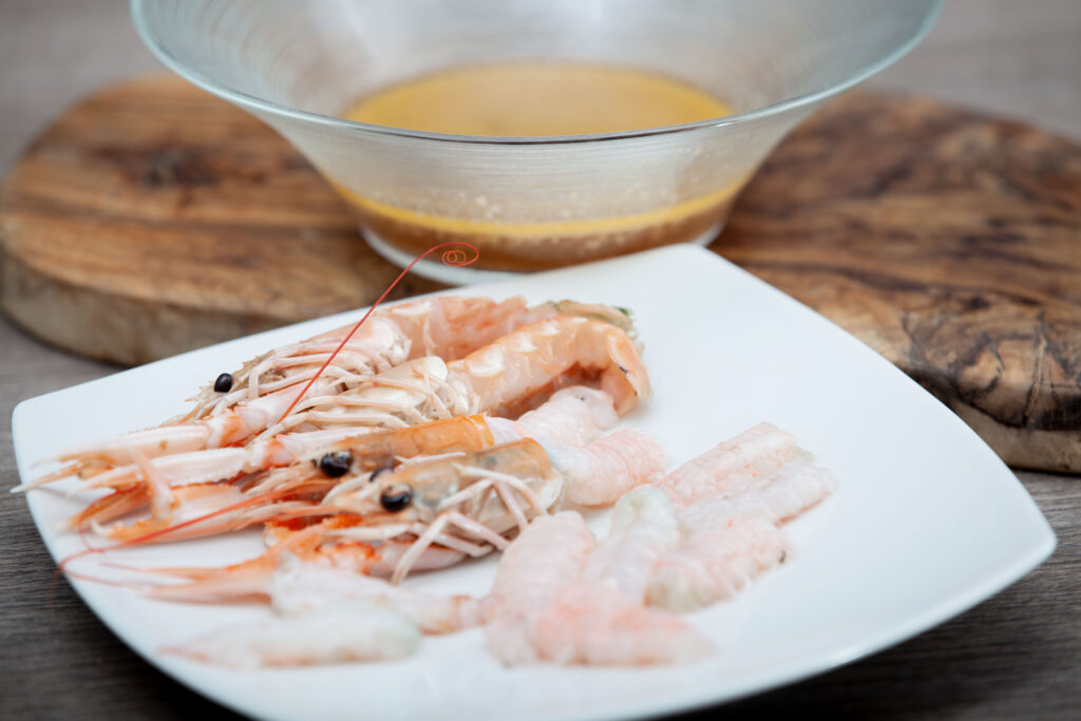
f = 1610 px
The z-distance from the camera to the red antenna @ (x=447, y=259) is 17.5 inches.
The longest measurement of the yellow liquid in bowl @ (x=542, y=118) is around 4.9 inches.
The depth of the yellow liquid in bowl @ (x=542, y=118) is 20.0 inches.
